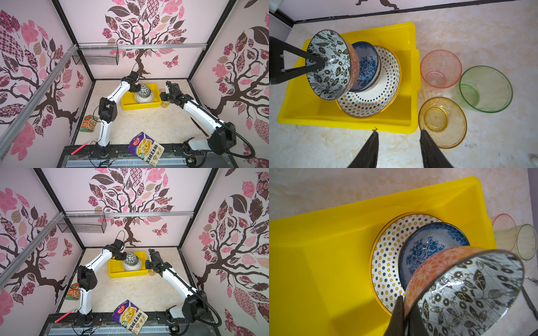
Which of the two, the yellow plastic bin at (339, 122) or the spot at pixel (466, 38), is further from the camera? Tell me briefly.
The spot at pixel (466, 38) is more distant.
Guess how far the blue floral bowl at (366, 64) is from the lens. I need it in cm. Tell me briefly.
Somewhere near 27 centimeters.
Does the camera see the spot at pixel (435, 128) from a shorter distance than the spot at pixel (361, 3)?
yes
